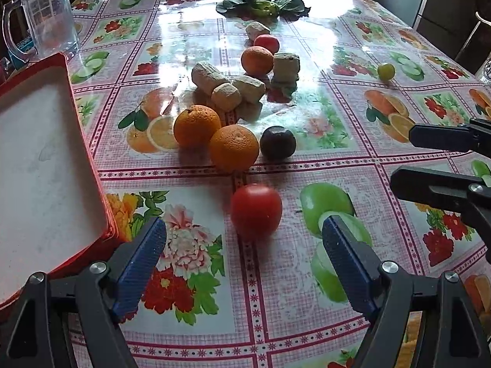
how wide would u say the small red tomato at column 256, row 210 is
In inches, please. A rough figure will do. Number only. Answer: 1
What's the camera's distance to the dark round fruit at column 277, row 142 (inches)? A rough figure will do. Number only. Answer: 7
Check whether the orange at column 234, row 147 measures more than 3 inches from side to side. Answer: no
